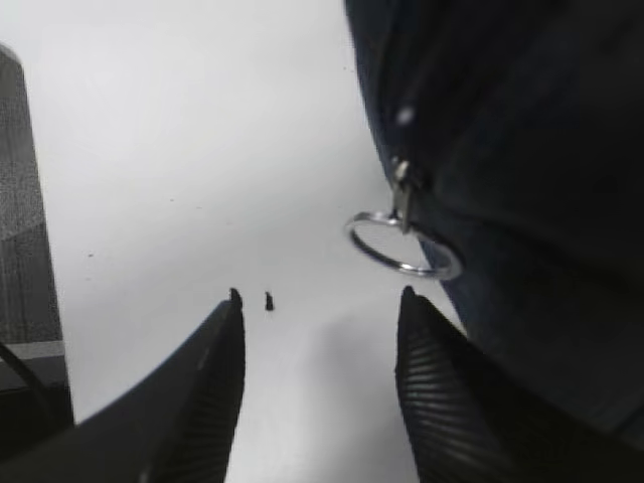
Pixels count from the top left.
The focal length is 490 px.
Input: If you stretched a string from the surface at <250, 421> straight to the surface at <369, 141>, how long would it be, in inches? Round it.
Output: About 5 inches, straight-line.
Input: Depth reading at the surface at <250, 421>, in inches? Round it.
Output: I'd say 7 inches.
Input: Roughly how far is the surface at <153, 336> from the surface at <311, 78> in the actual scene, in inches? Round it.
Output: It comes to 5 inches.
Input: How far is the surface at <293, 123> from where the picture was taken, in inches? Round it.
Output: About 9 inches.
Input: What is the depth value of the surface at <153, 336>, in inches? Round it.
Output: It's about 8 inches away.
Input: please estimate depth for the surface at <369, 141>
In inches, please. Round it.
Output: Approximately 8 inches.
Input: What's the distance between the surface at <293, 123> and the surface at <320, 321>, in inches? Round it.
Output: About 4 inches, straight-line.
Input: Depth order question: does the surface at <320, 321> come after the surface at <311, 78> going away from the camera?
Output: Nope
